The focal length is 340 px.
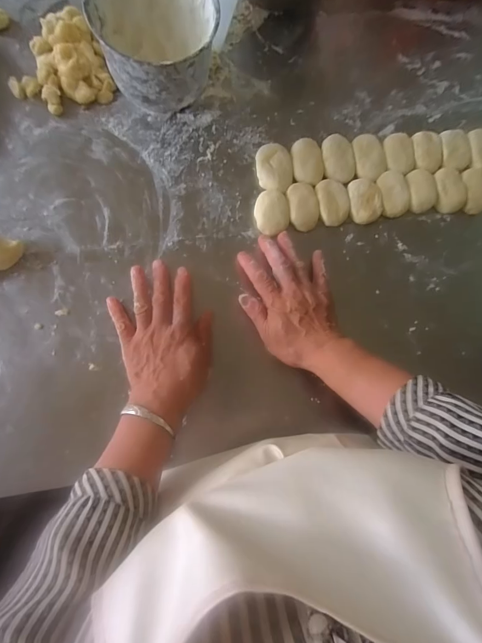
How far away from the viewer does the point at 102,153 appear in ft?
1.52

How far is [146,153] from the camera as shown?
470mm

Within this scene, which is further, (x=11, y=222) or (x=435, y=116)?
(x=435, y=116)

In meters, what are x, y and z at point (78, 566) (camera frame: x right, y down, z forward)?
(-0.126, 0.190, 0.268)

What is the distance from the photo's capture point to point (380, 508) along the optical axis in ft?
0.67

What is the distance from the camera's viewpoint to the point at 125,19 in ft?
1.45

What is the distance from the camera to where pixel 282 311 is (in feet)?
1.34

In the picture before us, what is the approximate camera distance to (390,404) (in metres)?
0.34

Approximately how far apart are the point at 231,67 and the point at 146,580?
601 mm

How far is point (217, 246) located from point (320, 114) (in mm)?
251

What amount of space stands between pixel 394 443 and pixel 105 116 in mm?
538

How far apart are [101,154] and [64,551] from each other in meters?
0.45

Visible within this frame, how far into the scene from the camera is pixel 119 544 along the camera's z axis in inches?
11.46

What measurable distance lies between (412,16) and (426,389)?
58.0cm

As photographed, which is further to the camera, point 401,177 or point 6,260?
point 401,177

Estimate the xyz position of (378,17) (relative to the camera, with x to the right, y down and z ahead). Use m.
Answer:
(0.212, -0.468, 0.530)

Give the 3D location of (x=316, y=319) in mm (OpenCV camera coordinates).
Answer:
(89, -3, 409)

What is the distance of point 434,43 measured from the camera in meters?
0.53

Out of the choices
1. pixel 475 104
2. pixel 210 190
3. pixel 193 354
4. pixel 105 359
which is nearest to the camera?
pixel 193 354

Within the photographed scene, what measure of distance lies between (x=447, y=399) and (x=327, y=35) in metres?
0.55

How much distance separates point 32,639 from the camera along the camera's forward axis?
9.29 inches

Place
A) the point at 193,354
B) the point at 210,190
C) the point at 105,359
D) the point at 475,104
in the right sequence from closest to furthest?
the point at 193,354 < the point at 105,359 < the point at 210,190 < the point at 475,104
